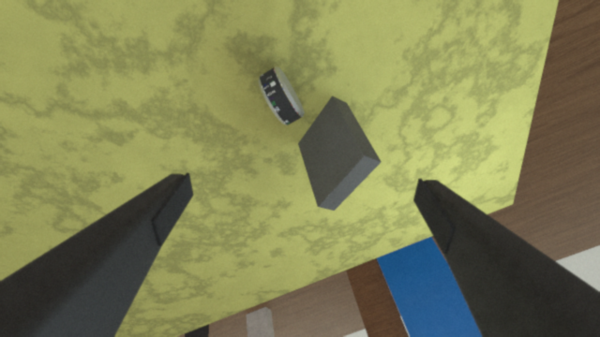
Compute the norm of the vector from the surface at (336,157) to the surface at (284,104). about 117 millimeters
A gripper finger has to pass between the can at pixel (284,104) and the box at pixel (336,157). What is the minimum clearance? about 55 millimeters
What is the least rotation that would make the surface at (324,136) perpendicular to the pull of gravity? about 90 deg
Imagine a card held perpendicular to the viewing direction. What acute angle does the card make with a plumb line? about 44 deg
